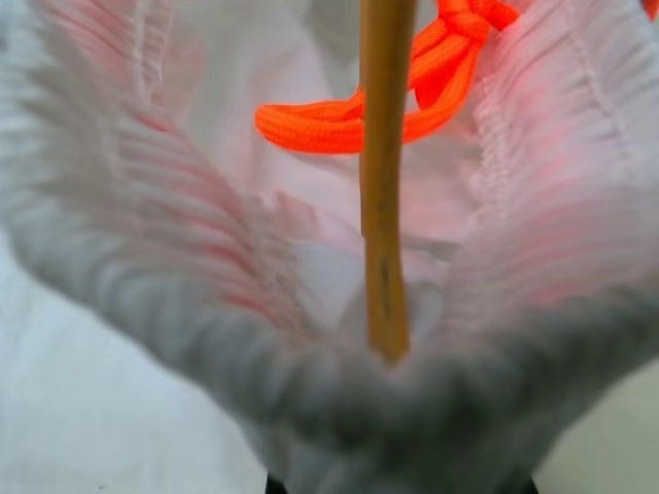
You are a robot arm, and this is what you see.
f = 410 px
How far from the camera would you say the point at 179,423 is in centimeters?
13.8
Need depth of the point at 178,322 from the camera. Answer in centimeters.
11.1
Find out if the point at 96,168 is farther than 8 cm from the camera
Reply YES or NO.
YES
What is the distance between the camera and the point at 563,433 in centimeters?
14.5
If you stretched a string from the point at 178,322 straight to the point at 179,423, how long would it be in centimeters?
4.9
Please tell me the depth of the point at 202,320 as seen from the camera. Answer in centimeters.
11.0
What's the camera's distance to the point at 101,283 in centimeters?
12.5
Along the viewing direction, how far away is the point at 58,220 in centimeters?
13.3
